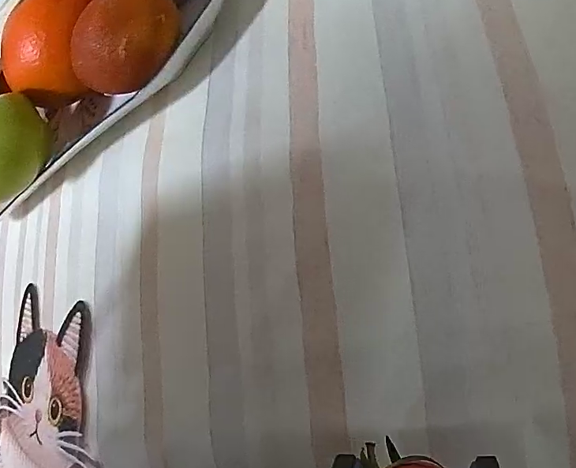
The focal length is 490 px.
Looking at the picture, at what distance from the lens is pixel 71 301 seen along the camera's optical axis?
25.4 centimetres

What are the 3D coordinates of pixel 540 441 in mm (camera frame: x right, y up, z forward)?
(72, -59, 118)

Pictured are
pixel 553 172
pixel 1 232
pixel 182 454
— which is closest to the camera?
pixel 553 172

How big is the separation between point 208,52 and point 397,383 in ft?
0.629

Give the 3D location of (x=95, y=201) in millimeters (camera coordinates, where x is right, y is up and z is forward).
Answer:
(-109, 23, 263)

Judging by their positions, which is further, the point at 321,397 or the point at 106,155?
the point at 106,155

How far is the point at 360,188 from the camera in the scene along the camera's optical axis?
0.567 feet

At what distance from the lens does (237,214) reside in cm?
20.0

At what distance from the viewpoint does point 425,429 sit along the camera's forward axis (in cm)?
13.7

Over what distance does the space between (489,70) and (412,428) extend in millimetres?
128

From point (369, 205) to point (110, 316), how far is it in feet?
0.460

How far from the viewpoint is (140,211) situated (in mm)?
236

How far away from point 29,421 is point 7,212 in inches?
6.36

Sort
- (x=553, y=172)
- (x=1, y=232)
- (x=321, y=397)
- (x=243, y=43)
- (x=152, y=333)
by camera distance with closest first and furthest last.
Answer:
(x=553, y=172) → (x=321, y=397) → (x=152, y=333) → (x=243, y=43) → (x=1, y=232)

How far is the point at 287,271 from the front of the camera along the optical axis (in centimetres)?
17.9

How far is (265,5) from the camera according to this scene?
23.5 centimetres

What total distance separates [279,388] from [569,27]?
171 mm

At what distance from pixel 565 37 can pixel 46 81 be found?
24.7 cm

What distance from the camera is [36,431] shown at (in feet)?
0.825

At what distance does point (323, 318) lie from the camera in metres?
0.166

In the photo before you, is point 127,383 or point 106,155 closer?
point 127,383

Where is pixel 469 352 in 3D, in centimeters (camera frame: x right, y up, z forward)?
(5.4, -3.5, 13.7)

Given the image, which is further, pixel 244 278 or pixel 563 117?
pixel 244 278
